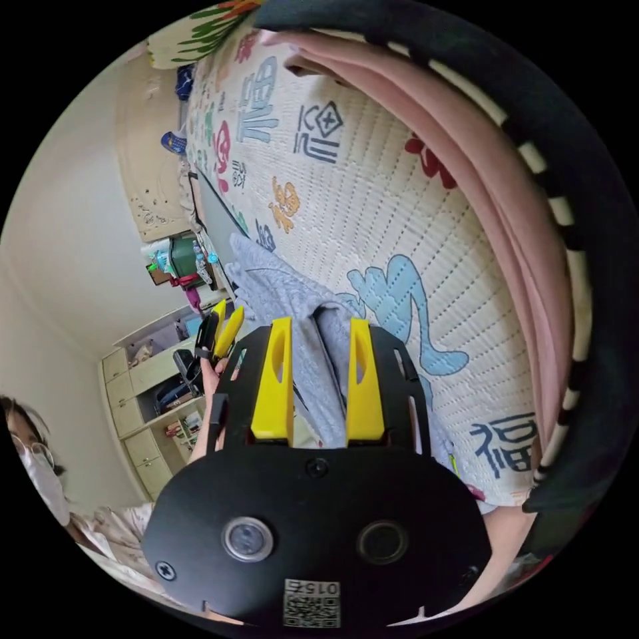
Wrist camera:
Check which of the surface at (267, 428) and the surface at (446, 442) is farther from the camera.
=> the surface at (446, 442)
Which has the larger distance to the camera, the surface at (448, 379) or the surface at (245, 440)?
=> the surface at (448, 379)
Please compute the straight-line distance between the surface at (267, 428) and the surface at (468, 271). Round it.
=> roughly 13 cm
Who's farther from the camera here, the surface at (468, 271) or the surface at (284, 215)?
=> the surface at (284, 215)
